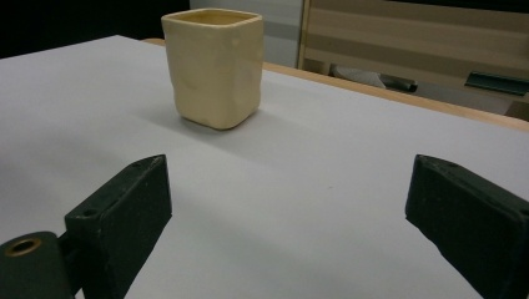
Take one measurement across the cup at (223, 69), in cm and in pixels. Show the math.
Actual span ≈ 9.8 cm
Opposite edges: (169, 69), (261, 69)
Span in pixels = 261 - 169 = 92 px
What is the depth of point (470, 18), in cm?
107.0
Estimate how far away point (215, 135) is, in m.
0.298
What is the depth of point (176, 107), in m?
0.317
